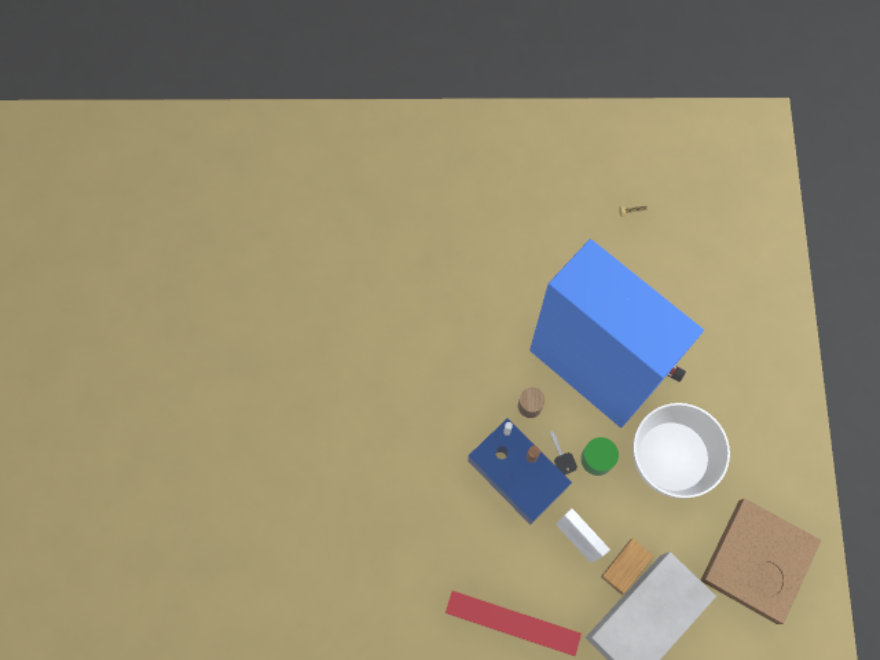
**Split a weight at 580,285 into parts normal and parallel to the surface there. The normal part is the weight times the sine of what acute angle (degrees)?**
90

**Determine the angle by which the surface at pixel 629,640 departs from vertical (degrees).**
90

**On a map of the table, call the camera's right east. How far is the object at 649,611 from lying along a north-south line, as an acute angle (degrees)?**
47

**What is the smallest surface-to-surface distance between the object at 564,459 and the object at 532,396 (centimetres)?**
2.6

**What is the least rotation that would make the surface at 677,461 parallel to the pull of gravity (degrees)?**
90

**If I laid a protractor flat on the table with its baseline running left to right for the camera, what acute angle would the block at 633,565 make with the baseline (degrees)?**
49

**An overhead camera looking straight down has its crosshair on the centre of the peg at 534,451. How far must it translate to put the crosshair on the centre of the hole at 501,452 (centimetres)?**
3.7

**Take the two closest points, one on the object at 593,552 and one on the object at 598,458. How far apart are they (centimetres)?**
6.6

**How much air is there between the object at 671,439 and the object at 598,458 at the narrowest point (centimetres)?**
1.7

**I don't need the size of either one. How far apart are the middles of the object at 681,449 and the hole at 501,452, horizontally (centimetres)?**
21.9

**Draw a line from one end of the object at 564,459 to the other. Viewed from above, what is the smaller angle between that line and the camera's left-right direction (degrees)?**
69

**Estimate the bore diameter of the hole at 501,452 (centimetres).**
1.6

